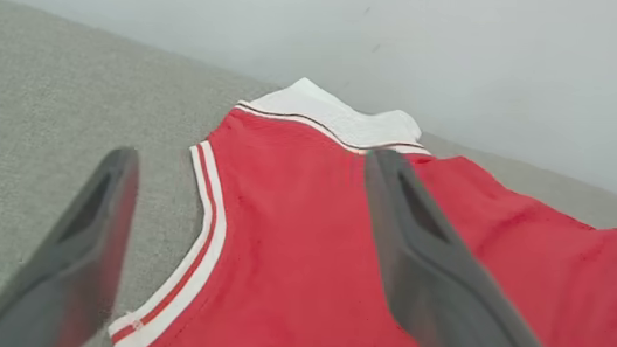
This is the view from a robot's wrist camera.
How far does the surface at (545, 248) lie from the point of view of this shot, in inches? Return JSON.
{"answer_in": 16.4}
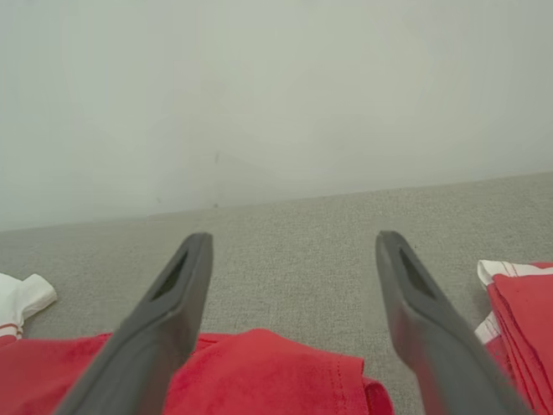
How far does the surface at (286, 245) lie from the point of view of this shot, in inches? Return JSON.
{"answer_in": 14.4}
